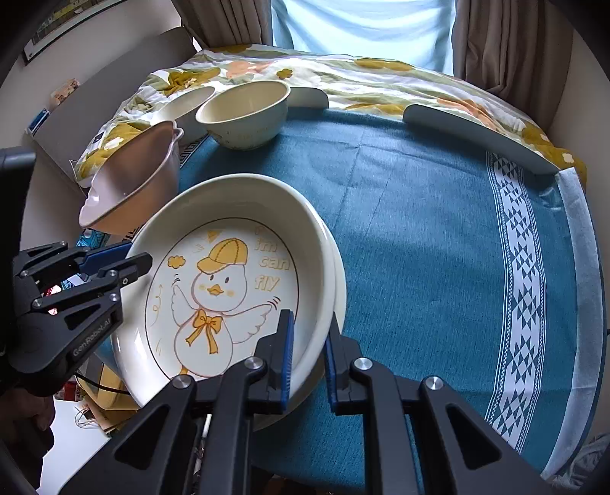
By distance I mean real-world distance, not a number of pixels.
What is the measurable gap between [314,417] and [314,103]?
354 millimetres

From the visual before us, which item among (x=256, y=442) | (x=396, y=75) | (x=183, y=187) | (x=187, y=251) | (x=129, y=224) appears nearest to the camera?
(x=256, y=442)

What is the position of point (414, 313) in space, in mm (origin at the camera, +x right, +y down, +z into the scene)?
(81, 40, 159)

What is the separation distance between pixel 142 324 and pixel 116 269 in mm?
55

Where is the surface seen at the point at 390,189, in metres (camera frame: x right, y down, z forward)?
(0.083, -0.069, 0.210)

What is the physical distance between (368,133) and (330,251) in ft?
0.680

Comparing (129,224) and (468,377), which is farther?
(129,224)

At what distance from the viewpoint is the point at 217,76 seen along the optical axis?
74.5cm

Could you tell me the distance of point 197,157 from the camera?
26.7 cm

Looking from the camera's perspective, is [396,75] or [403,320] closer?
[403,320]

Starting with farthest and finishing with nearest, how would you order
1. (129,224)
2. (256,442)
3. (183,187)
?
(183,187), (129,224), (256,442)

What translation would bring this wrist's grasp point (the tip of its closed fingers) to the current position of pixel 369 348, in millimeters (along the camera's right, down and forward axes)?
(43, 25, 23)

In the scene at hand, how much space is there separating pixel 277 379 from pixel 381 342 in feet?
0.336

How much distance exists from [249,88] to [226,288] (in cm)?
26.6

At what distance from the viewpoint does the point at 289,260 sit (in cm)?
15.4

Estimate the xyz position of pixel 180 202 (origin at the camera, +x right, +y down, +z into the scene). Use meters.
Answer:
(-0.104, -0.048, 0.172)

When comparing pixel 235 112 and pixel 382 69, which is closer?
pixel 235 112

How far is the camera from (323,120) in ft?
0.877

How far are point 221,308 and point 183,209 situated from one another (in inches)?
3.57

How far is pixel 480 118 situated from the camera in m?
0.520

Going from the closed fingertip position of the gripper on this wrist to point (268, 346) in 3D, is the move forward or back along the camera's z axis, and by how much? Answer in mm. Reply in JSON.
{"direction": "back", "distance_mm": 37}

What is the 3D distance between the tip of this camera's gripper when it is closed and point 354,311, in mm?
49

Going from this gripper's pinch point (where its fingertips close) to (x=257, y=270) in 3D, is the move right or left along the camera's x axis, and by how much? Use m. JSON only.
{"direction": "left", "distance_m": 0.034}

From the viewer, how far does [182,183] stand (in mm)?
248

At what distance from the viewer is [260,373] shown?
0.076 metres

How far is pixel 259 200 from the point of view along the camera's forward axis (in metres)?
0.167

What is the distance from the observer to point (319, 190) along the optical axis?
217mm
